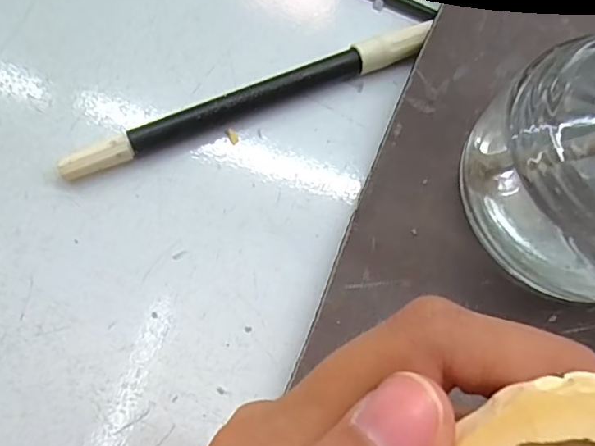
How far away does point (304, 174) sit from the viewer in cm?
18.1

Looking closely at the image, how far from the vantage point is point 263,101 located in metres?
0.180

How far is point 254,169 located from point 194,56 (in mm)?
49

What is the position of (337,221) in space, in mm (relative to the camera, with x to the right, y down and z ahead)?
(13, 0, 177)

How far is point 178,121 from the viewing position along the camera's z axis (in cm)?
17.2

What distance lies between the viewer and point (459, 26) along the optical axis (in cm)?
19.1

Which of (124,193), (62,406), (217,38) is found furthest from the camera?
(217,38)

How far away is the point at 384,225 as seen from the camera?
0.173 m

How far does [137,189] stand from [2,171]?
45 millimetres

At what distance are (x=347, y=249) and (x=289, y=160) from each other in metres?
0.038

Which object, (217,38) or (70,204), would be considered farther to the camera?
(217,38)

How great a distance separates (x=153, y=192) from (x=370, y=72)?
0.285 ft

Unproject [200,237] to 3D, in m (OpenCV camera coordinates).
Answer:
(-0.032, 0.005, 0.170)

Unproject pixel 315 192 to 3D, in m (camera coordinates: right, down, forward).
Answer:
(0.006, -0.010, 0.180)

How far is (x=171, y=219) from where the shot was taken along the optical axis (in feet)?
0.560

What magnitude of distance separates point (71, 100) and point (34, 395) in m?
0.098

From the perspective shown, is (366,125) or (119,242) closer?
(119,242)

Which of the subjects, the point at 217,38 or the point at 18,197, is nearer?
the point at 18,197

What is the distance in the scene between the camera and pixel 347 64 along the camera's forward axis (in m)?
0.186

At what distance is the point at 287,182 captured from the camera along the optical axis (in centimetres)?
17.9

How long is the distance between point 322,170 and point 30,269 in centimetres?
10.1

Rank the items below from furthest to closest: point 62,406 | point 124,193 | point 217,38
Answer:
point 217,38 > point 124,193 > point 62,406

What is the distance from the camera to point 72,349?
0.156 metres
